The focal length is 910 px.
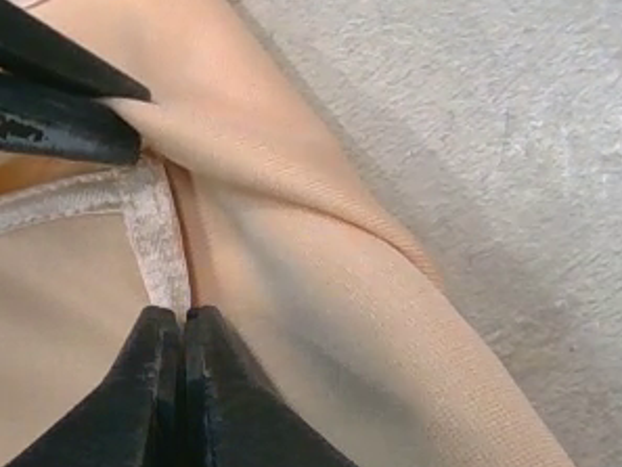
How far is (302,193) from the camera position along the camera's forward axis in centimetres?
14.0

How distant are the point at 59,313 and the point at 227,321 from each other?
0.037 m

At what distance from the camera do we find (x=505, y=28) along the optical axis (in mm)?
140

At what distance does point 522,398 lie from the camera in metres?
0.123

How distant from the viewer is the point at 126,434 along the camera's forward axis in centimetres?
8.9

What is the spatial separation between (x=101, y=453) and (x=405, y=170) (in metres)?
0.076

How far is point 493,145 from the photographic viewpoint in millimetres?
137

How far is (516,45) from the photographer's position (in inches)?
5.46

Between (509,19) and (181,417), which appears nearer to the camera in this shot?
(181,417)

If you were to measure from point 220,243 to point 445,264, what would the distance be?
3.7 cm

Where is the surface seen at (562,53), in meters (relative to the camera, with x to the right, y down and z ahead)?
(0.035, -0.026, 0.135)

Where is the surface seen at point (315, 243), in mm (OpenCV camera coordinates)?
(0, 2, 138)

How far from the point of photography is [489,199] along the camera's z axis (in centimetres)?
13.5

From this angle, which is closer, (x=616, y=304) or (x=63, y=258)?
(x=616, y=304)

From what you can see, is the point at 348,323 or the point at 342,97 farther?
the point at 342,97

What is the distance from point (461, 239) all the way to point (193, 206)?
1.79 inches

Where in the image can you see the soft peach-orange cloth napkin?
(296,220)

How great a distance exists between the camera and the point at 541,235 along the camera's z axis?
0.130 metres
